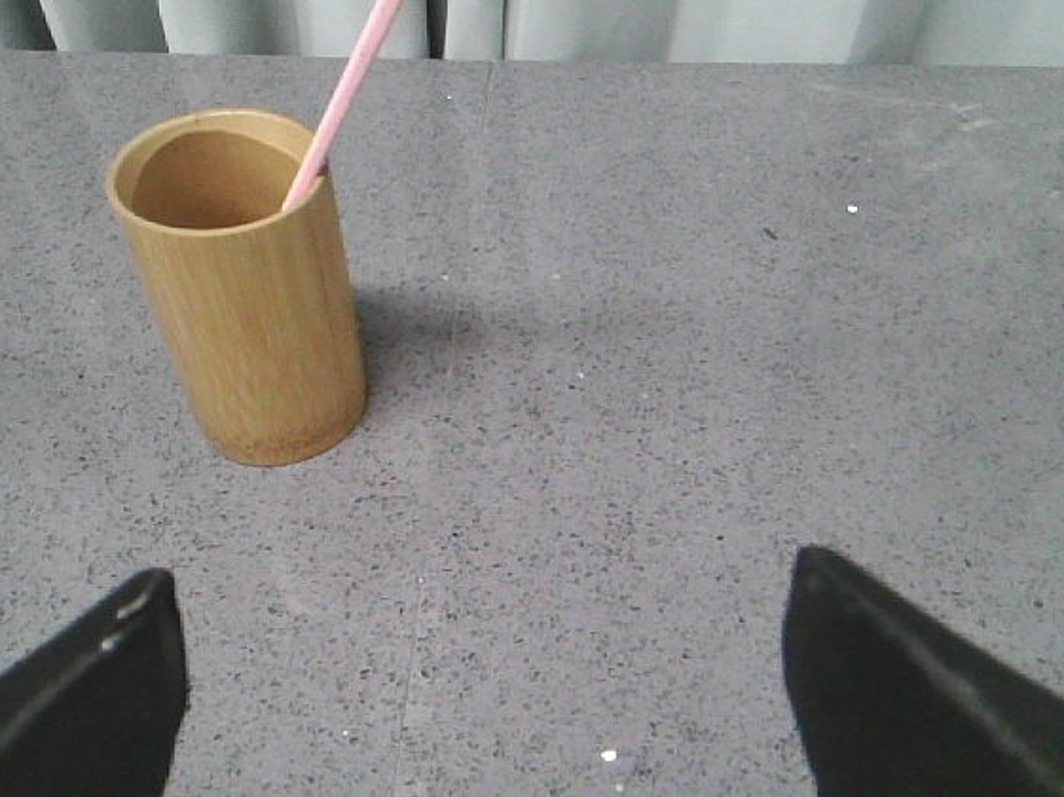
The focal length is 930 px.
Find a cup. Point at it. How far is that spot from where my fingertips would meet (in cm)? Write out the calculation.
Where the fingertips would meet: pixel (501, 629), depth ≈ 11.7 cm
Cup: pixel (245, 279), depth ≈ 32.8 cm
Forward = object depth − fingertip depth = 32.8 − 11.7 = 21.1 cm
Right of the fingertips ≈ -8.4 cm
Down from the fingertips ≈ -6.4 cm
Straight-line distance = √(forward² + right² + down²) = √(21.1² + (-8.4)² + (-6.4)²) = 23.6 cm
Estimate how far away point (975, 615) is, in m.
0.355
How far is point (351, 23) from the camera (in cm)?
65.9
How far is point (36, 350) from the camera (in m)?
0.464
